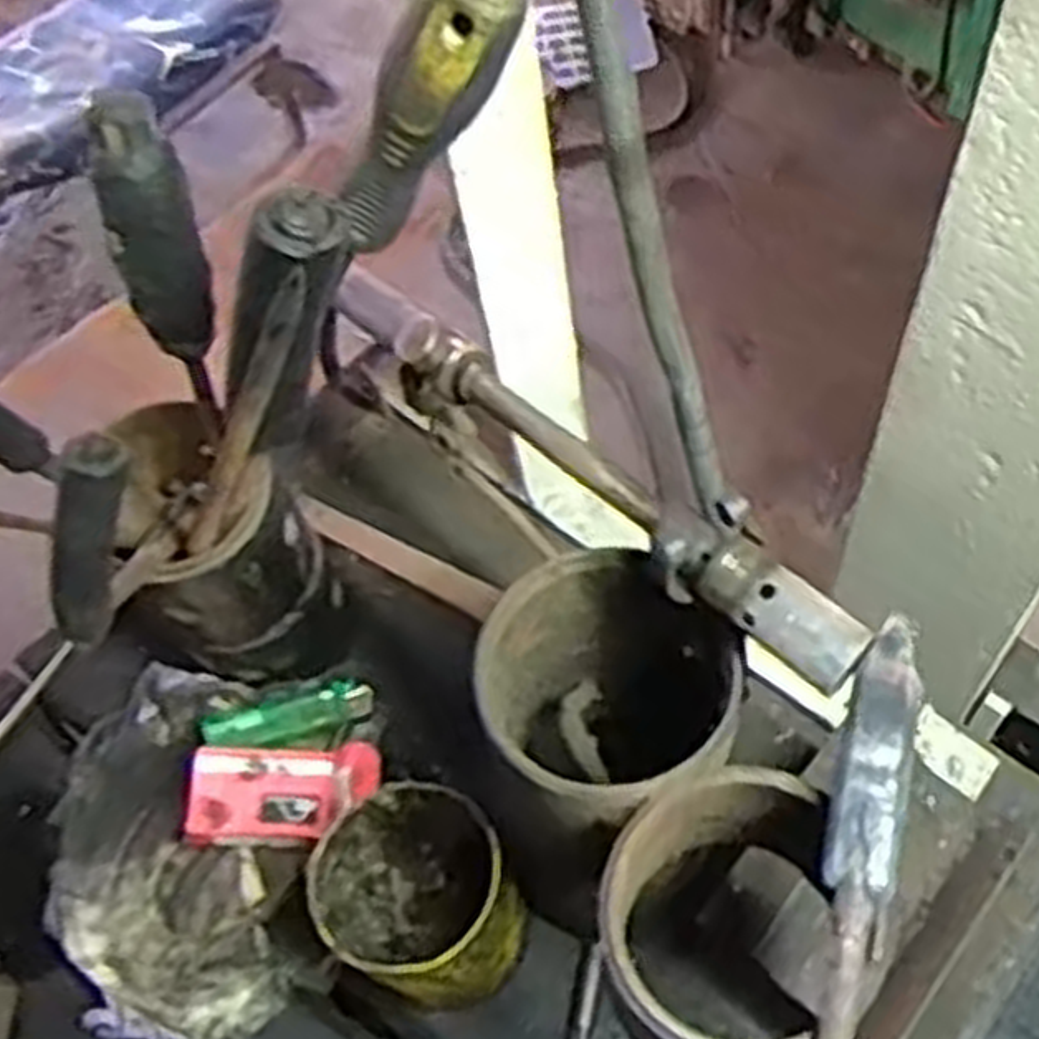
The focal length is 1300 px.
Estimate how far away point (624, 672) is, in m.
0.450
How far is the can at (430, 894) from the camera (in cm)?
55.5
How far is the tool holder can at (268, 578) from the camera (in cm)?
59.3
